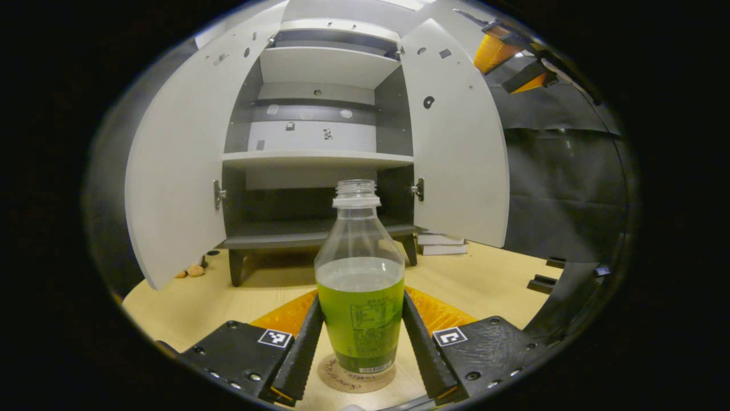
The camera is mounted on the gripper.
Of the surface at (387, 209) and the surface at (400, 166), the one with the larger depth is the surface at (387, 209).
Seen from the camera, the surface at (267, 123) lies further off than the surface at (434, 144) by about 14.4 cm.
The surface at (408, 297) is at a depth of 11.9 cm.
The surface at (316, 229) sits 44.6 cm from the camera.
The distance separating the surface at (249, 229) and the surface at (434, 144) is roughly 49.8 cm.
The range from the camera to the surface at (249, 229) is 39.5 cm.
